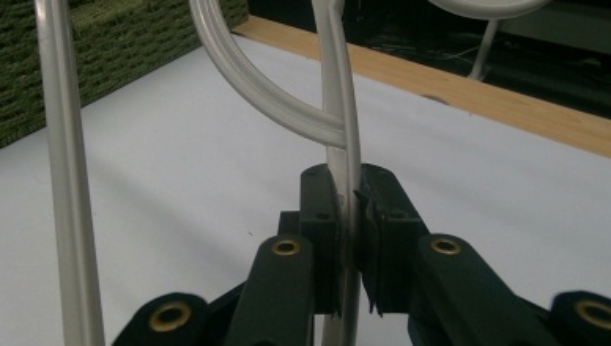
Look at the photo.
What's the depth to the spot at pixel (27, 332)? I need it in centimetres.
19.9

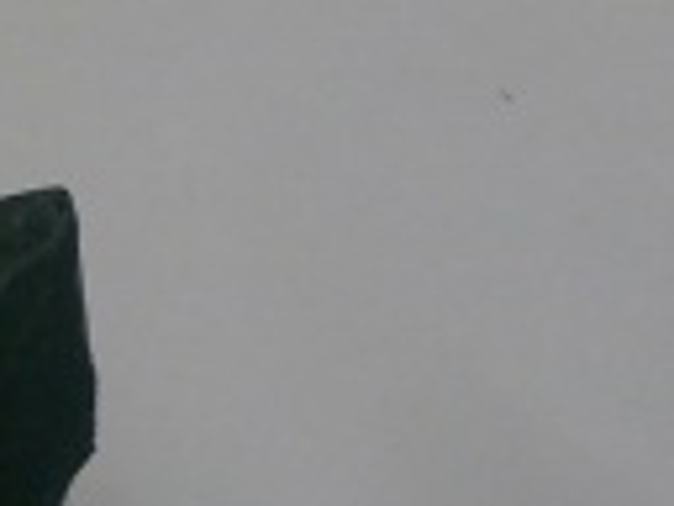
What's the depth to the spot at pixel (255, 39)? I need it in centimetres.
24.3

